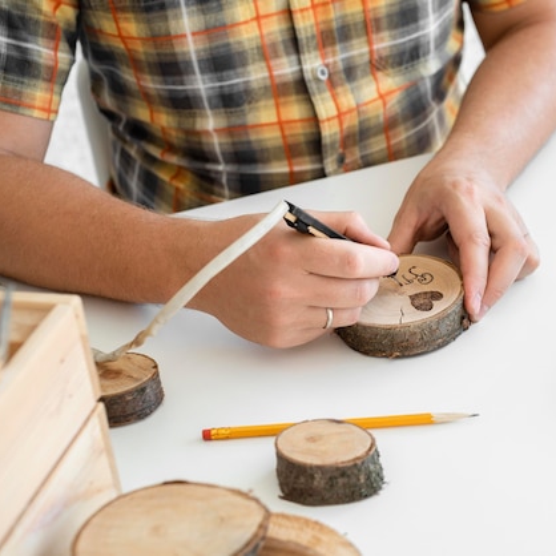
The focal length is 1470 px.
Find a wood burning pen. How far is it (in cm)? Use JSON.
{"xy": [313, 226], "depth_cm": 104.0}
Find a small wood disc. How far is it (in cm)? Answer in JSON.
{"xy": [411, 310], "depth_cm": 107.6}
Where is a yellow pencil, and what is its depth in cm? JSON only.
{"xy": [358, 422], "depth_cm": 99.3}
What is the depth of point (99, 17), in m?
1.297
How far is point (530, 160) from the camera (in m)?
1.327
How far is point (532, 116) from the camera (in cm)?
133.7
